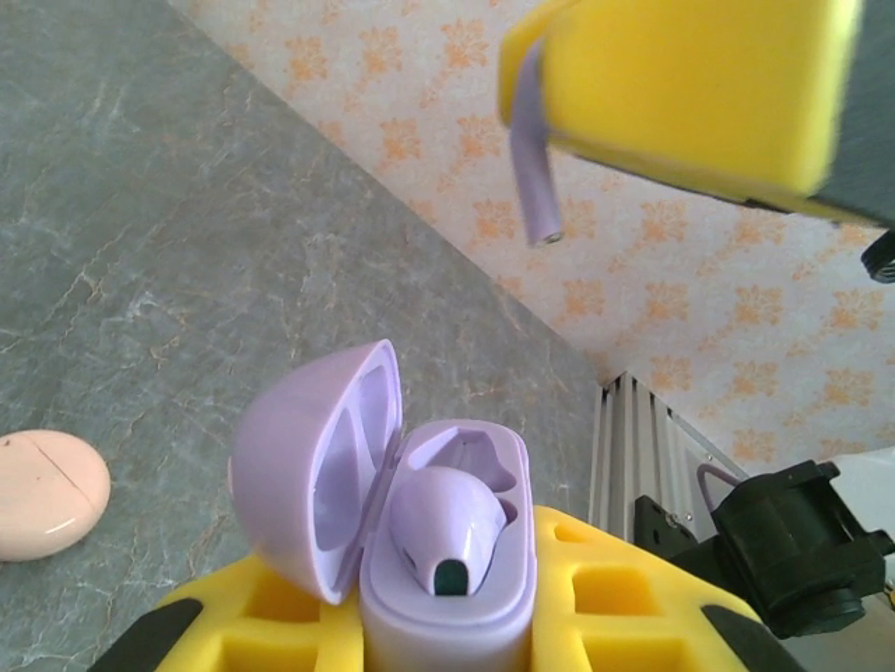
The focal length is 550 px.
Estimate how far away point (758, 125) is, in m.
0.070
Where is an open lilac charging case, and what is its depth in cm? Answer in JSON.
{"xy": [448, 629], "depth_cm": 5.4}
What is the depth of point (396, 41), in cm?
59.5
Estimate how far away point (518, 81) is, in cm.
8.9
